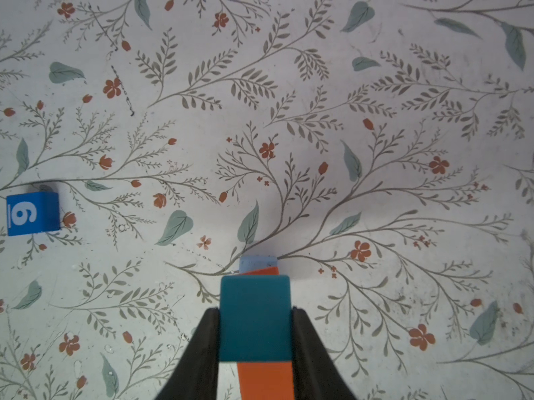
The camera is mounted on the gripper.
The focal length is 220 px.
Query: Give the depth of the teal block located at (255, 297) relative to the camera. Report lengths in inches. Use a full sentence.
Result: Relative to the camera, the teal block located at (255, 297) sits at a depth of 3.5 inches.
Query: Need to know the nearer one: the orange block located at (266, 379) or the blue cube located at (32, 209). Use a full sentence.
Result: Of the orange block located at (266, 379) and the blue cube located at (32, 209), the lower depth value goes to the orange block.
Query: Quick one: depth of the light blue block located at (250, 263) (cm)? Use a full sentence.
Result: The camera is separated from the light blue block located at (250, 263) by 16.6 centimetres.
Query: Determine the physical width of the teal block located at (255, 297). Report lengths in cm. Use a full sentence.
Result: The teal block located at (255, 297) measures 2.7 centimetres across.
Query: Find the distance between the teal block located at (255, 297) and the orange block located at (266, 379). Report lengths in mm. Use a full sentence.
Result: Measured point to point, the teal block located at (255, 297) and the orange block located at (266, 379) are 58 millimetres apart.
